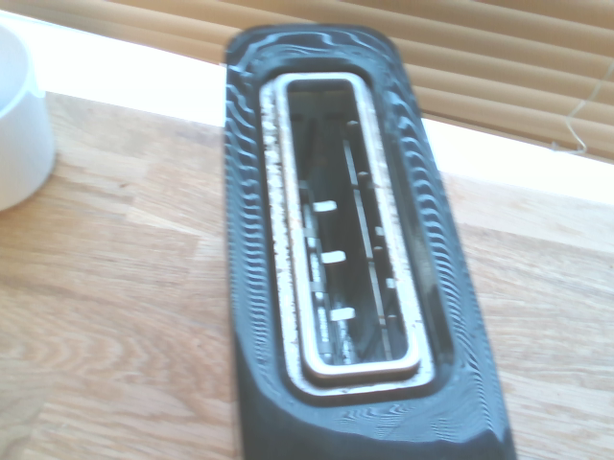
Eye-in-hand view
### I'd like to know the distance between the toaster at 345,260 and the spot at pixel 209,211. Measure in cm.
approximately 16.1 cm

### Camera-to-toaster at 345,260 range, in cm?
approximately 24.3 cm

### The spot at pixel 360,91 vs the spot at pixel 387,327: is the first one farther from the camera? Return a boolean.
true

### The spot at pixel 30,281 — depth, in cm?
approximately 34.4 cm

